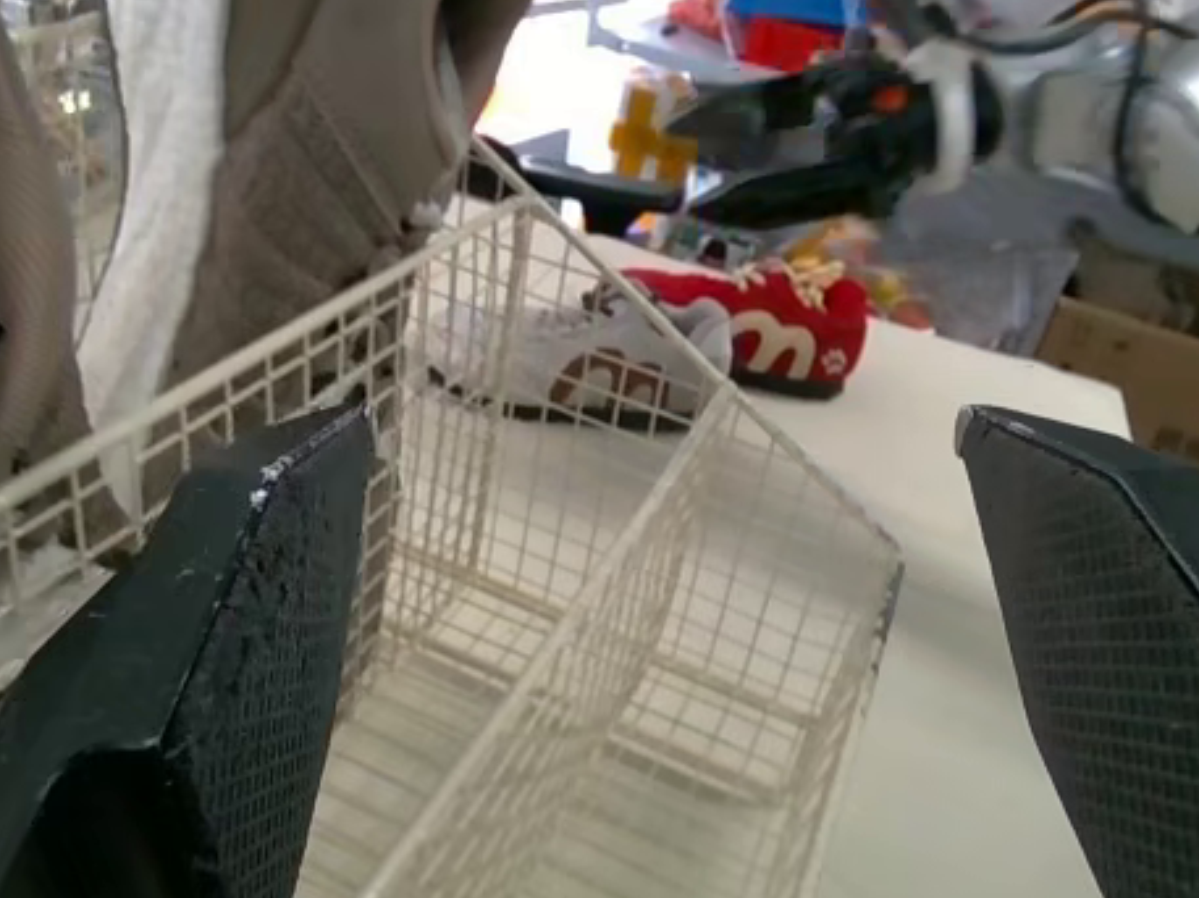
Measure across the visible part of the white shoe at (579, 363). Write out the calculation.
Actual span ≈ 5.9 cm
Endpoints: (577, 422), (581, 309)
Span in the image = √((581 - 577)² + (422 - 309)²) = 113 px
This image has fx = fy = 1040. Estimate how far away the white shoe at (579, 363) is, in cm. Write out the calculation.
Depth = focal length · actual span / span in the image = 1040 · 5.9 / 113 = 54.3 cm
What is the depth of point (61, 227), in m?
0.146
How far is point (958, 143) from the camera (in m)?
0.439
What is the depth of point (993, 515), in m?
0.098
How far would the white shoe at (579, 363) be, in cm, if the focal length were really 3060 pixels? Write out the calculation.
Depth = focal length · actual span / span in the image = 3060 · 5.9 / 113 = 159.8 cm
